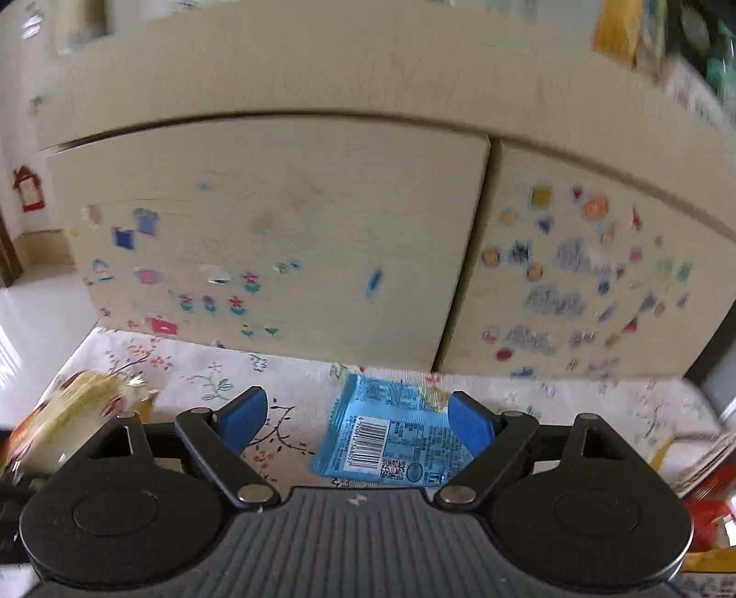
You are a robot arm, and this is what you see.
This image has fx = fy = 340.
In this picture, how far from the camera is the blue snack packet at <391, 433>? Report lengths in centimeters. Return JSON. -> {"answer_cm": 17.3}
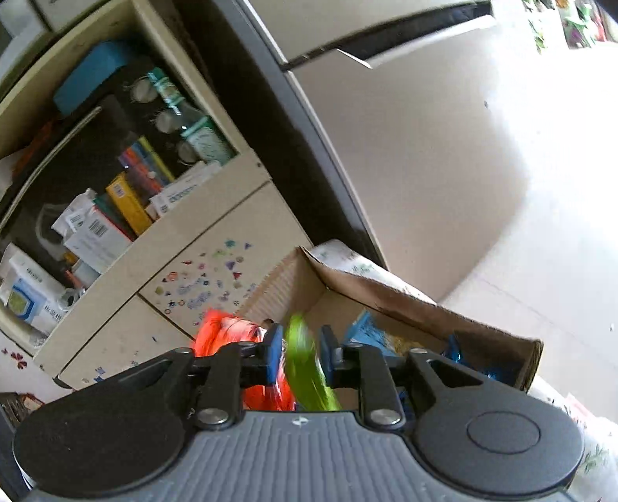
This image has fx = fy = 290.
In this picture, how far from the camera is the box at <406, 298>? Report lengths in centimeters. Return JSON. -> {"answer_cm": 25.9}
